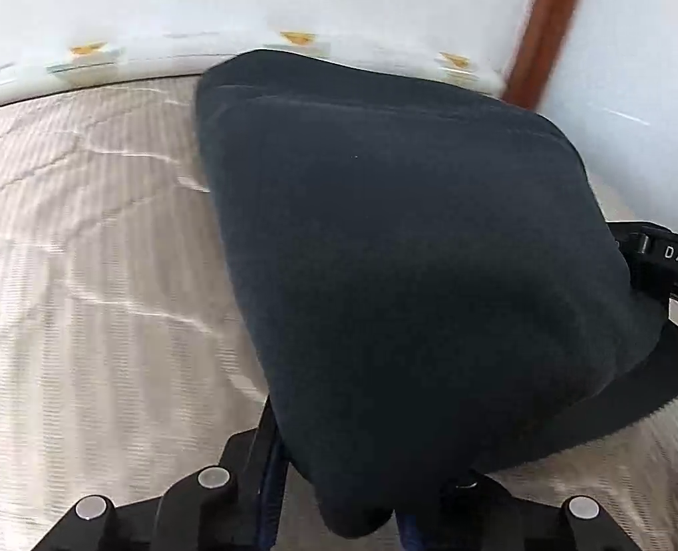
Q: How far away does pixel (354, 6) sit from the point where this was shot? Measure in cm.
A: 46.8cm or so.
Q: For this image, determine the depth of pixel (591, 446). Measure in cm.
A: 17.4cm.
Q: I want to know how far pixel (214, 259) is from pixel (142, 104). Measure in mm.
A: 240mm or so.
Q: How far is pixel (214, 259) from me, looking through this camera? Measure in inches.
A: Pixel (214, 259) sits about 8.5in away.
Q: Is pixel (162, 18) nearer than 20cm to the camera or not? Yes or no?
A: No
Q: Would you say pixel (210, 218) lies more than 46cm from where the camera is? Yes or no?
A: No
